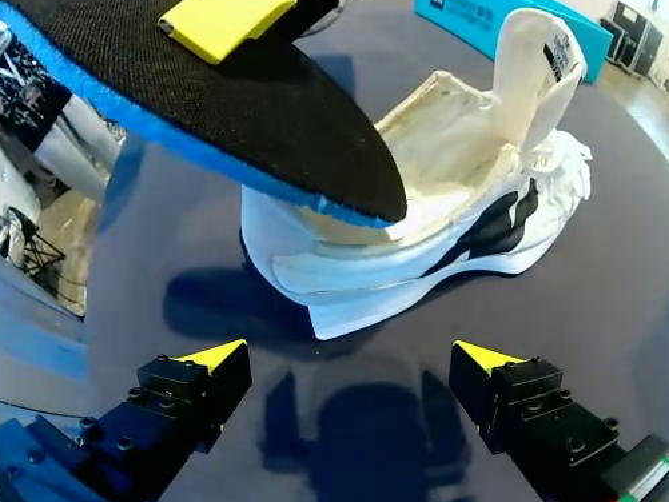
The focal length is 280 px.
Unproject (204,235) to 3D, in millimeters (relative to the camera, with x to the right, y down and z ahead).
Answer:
(-117, -13, 235)

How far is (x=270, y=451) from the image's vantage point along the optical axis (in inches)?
5.96

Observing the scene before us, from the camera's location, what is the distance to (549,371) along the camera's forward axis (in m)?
0.061

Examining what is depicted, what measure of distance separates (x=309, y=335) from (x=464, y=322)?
0.109m

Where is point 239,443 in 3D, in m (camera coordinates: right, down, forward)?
(-0.068, 0.135, 0.155)

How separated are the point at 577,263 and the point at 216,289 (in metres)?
0.312

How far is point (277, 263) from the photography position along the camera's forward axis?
11.4 centimetres

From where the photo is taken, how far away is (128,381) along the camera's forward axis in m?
0.178

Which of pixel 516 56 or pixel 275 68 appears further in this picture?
pixel 516 56

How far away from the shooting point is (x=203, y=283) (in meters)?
0.213

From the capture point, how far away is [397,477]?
135 mm

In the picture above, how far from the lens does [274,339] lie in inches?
7.40

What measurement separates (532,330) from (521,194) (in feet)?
0.347

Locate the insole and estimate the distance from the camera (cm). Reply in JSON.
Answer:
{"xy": [200, 90], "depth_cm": 4.7}

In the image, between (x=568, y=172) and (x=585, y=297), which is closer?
(x=568, y=172)

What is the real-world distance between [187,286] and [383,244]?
0.176m

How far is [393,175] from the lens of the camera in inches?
4.02

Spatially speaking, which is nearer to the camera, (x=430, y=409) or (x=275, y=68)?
(x=275, y=68)
